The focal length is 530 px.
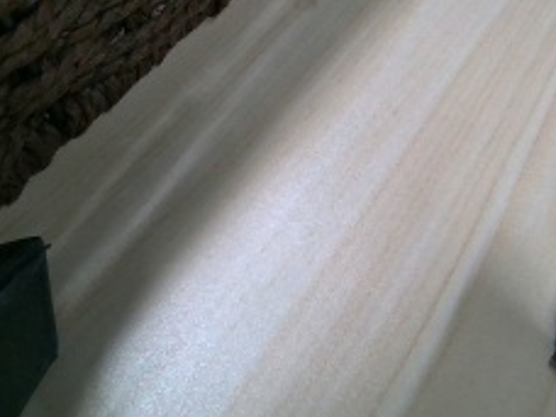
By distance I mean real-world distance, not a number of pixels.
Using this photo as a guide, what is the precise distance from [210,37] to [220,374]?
0.265ft

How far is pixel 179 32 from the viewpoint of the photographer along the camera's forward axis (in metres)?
0.125

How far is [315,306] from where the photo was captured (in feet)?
0.329

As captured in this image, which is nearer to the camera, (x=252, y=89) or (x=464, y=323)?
(x=464, y=323)

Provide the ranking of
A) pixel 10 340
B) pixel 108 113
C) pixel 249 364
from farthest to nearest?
pixel 108 113, pixel 249 364, pixel 10 340

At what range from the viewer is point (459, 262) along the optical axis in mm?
107

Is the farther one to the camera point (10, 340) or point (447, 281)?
point (447, 281)

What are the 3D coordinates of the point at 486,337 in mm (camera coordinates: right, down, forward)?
(39, 24, 100)

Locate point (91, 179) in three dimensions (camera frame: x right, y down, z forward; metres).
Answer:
(-0.039, -0.006, 0.110)

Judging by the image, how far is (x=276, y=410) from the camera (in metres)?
0.091

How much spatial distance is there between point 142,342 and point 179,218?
0.026 metres

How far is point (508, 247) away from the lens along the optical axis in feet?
0.357

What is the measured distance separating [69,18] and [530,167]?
99 mm

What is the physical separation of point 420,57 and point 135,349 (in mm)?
95

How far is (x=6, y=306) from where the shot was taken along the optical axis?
6.8 cm

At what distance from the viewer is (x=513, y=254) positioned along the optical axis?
4.26 inches

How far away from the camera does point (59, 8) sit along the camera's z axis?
91 mm

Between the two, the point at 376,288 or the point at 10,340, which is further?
the point at 376,288

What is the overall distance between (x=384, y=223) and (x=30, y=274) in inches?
2.66

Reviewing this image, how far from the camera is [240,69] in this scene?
0.414 ft

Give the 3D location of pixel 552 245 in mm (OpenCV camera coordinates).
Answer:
(56, 8, 110)

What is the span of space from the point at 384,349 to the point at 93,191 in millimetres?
66

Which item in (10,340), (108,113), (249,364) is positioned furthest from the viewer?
(108,113)
